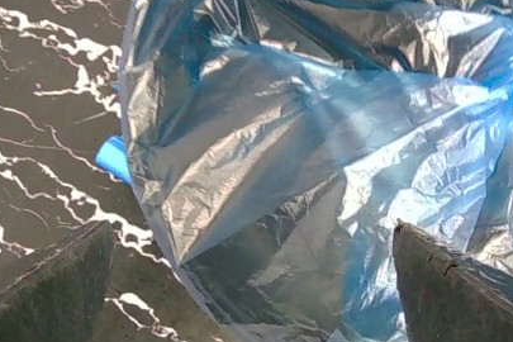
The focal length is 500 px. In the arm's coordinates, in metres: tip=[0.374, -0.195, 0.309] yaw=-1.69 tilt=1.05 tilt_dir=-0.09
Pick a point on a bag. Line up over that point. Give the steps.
Bag: pixel (356, 117)
Going straight down, the gripper lands at: (252, 238)
Gap right in the picture ~ 0.037 m
Gap up in the picture ~ 0.046 m
Picture right, in the arm's axes = (cos(yaw), sin(yaw)) = (cos(-1.69), sin(-1.69)) = (-0.119, -0.993)
Picture up, in the arm's axes = (-sin(yaw), cos(yaw)) = (0.993, -0.119)
Move = gap right * picture right + gap up * picture up = 0.037 * (-0.119, -0.993) + 0.046 * (0.993, -0.119) = (0.041, -0.042) m
New position = tip + move = (0.374, -0.195) + (0.041, -0.042) = (0.415, -0.237) m
Length of the move = sqrt(0.041**2 + (-0.042)**2) = 0.059 m
Lined up to begin with (within 0.02 m)? 0.059 >= 0.02, so no
